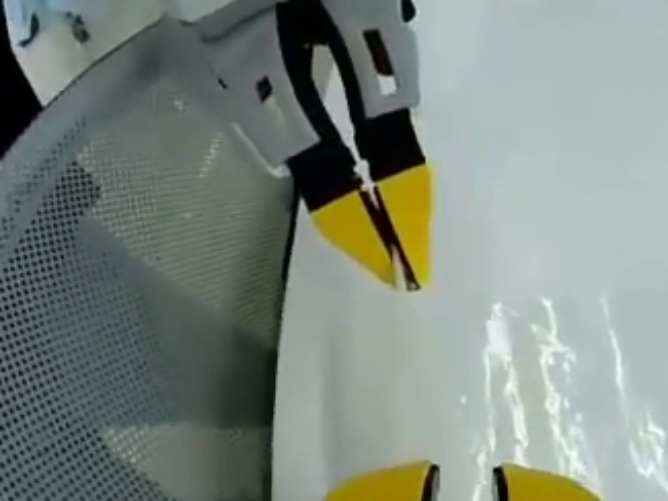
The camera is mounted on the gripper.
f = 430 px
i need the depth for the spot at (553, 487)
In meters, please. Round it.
Roughly 0.08 meters.

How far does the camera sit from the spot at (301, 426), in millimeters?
I'd estimate 219 millimeters.

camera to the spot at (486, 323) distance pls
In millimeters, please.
About 243 millimeters from the camera.

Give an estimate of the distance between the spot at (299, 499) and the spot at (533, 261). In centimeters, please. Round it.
Straight line: 21 centimeters.

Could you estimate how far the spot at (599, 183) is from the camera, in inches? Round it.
12 inches.

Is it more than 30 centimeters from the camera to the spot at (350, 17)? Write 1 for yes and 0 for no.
0

